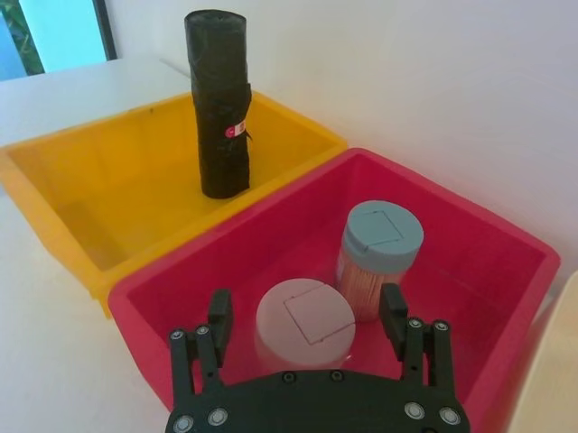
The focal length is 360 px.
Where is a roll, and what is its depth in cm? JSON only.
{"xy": [221, 103], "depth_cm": 28.0}
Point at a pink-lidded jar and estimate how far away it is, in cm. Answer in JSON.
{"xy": [306, 317], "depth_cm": 17.5}
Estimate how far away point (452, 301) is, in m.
0.291
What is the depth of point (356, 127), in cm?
38.5
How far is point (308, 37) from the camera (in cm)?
37.9
